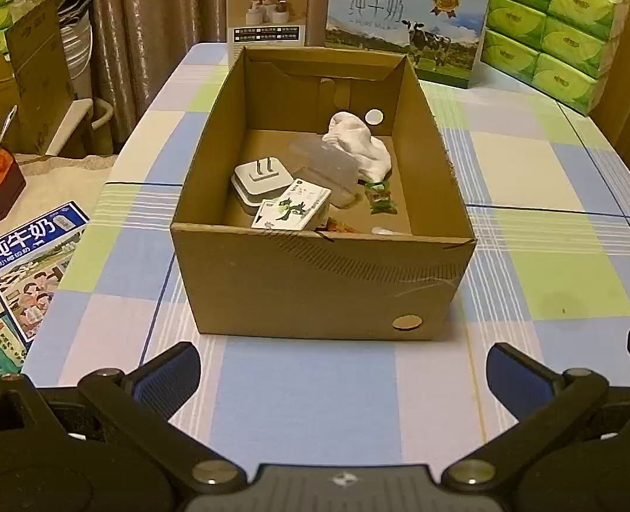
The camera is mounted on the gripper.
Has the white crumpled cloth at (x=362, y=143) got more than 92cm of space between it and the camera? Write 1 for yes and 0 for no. 0
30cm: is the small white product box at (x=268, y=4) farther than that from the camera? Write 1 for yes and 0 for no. 1
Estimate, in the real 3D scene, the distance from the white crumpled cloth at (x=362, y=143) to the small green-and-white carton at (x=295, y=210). 16.0cm.
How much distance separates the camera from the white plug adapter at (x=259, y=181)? 47.7cm.
